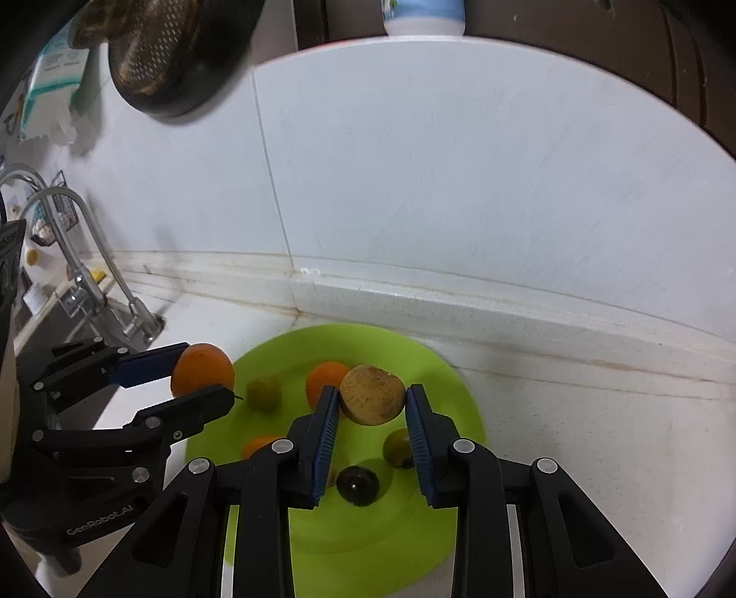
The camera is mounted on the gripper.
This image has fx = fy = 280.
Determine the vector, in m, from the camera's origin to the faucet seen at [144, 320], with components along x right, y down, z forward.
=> (-0.306, 0.007, 0.291)
